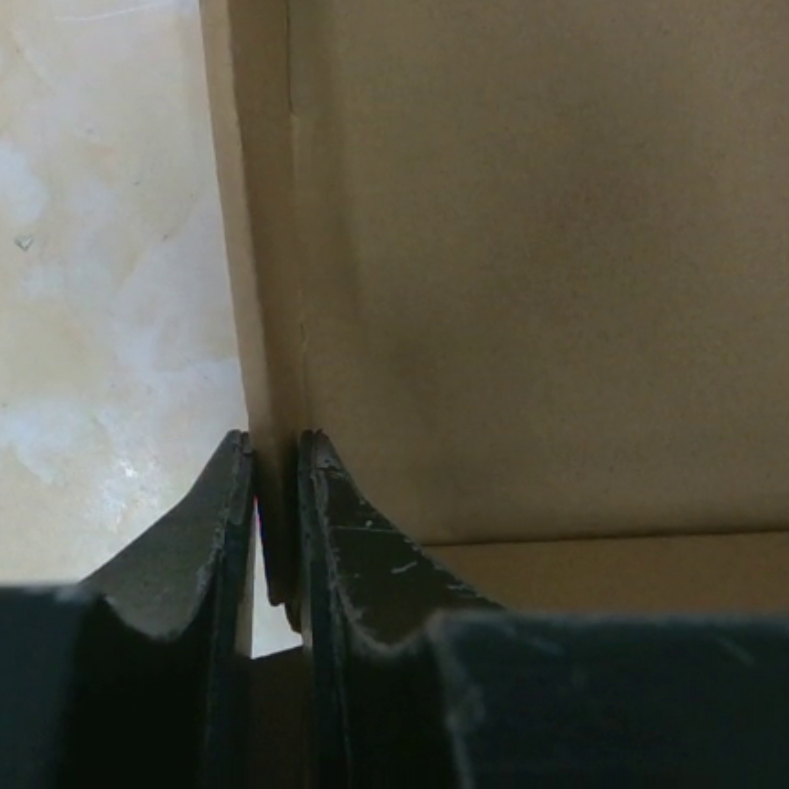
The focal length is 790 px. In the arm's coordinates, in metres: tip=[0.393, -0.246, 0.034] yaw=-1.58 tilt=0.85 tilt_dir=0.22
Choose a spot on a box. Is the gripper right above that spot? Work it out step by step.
Box: pixel (627, 148)
Where the gripper would land: (278, 453)
Offset right in the image ≈ 0.061 m
Offset up in the image ≈ 0.057 m
Image right, in the arm's axes = (cos(yaw), sin(yaw)) = (cos(-1.58), sin(-1.58)) = (-0.009, -1.000)
Image up, in the arm's axes = (-sin(yaw), cos(yaw)) = (1.000, -0.009)
Move = offset right * image right + offset up * image up = 0.061 * (-0.009, -1.000) + 0.057 * (1.000, -0.009) = (0.056, -0.062) m
New position = tip + move = (0.393, -0.246) + (0.056, -0.062) = (0.449, -0.308) m
Length of the move = sqrt(0.056^2 + (-0.062)^2) = 0.084 m
Lined up (within 0.02 m)? 0.084 >= 0.02, so no
